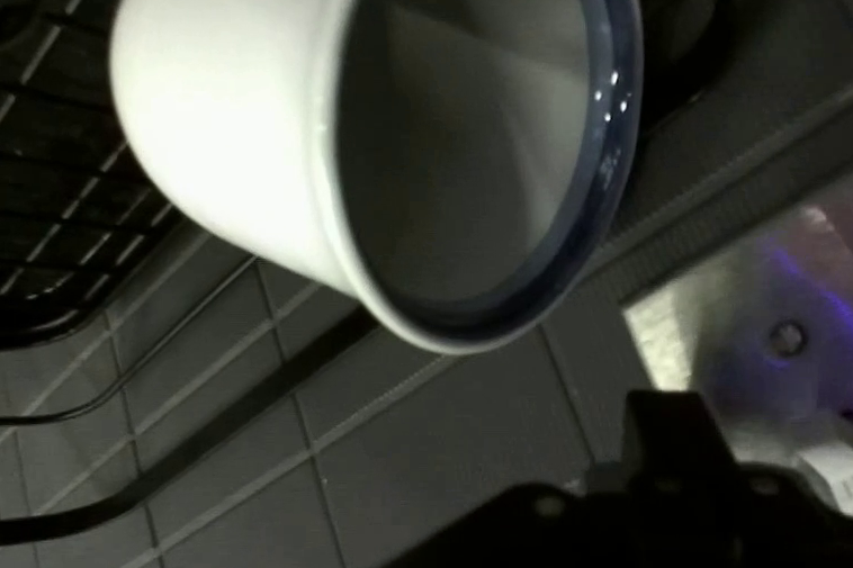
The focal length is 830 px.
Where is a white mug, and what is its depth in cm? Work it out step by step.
Location: (375, 97)
Opposite edges: (134, 151), (634, 151)
Apparent size = 634 − 134 = 500 px
Actual size ≈ 11.0 cm
Depth = focal length × actual size ÷ apparent size = 830 × 11.0 ÷ 500 = 18.3 cm
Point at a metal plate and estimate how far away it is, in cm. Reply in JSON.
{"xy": [819, 330], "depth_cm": 16.8}
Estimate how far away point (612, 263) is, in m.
0.202
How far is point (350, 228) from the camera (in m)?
0.134
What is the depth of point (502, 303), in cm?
17.9
